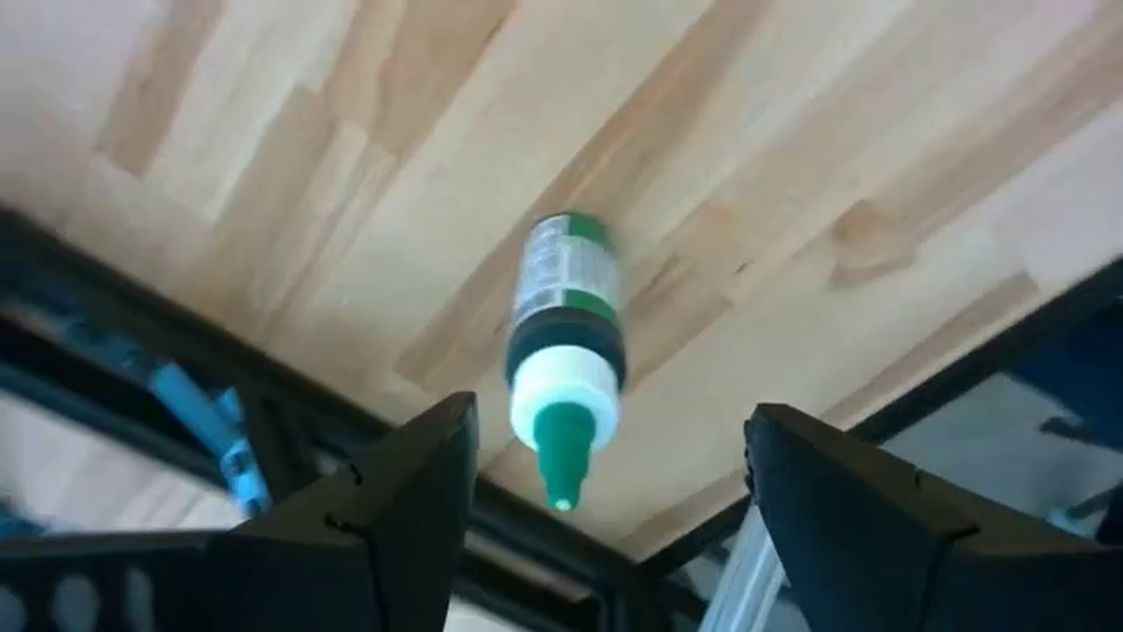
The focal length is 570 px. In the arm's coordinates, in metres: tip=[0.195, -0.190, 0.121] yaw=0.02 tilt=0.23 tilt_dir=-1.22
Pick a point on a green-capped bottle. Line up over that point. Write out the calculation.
Green-capped bottle: pixel (564, 351)
Going straight down, the gripper lands at: (569, 194)
Offset right in the image ≈ -0.008 m
Offset up in the image ≈ -0.015 m
Image right, in the arm's axes = (cos(yaw), sin(yaw)) = (cos(0.02), sin(0.02)) = (1.000, 0.020)
Image up, in the arm's axes = (-sin(yaw), cos(yaw)) = (-0.020, 1.000)
Move = offset right × image right + offset up × image up = -0.008 × (1.000, 0.020) + (-0.015) × (-0.020, 1.000) = (-0.008, -0.015) m
Target = tip + move = (0.195, -0.190) + (-0.008, -0.015) = (0.187, -0.205) m
Distance to move = √((-0.008)² + (-0.015)²) = 0.017 m
Lined up before the move (within 0.02 m)? 0.017 < 0.02, so yes
